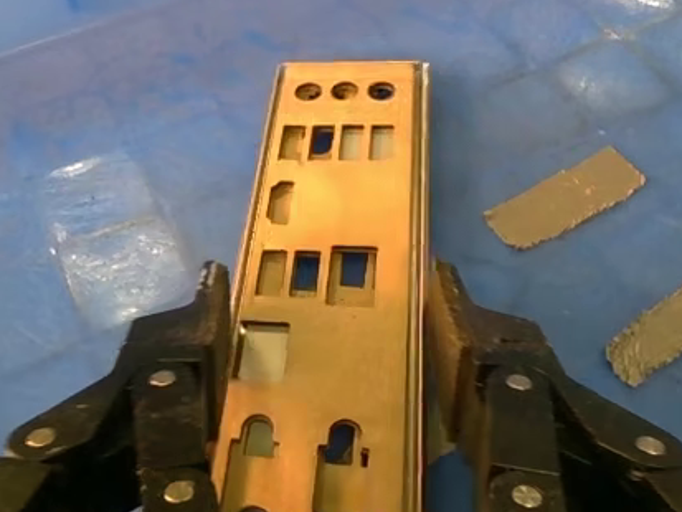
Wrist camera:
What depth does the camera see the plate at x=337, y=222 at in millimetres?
188 mm or so.
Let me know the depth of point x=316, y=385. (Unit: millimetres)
It's 161 mm away.
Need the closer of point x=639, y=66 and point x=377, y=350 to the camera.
Point x=377, y=350 is closer.
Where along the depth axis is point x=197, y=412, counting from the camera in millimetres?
107 mm.
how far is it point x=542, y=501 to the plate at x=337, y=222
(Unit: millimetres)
Around 107 mm, point to point.
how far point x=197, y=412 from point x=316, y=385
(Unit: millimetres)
Roughly 57 mm in a straight line.
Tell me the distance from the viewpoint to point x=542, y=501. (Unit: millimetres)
Depth: 93 mm.
